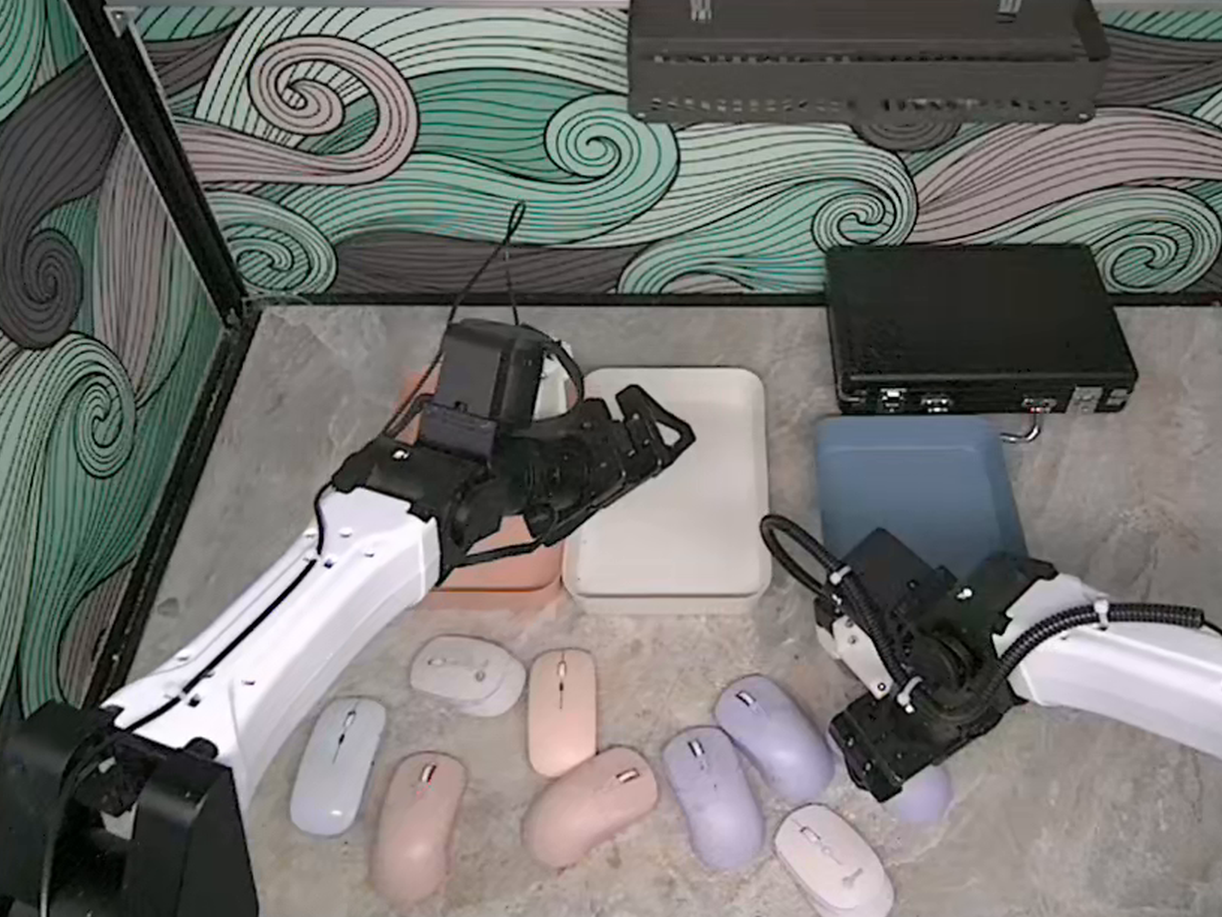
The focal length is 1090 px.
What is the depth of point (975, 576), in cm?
66.6
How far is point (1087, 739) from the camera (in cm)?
90.8
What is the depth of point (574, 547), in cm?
99.8
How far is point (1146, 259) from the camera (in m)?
1.254
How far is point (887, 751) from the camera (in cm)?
77.4
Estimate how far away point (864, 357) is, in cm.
110.1
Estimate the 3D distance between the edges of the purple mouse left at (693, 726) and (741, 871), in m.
0.114
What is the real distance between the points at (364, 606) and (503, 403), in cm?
16.7
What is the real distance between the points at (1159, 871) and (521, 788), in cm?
50.3
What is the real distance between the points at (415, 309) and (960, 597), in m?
0.788
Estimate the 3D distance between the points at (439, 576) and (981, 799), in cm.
50.9
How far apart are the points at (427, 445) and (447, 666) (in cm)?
33.4
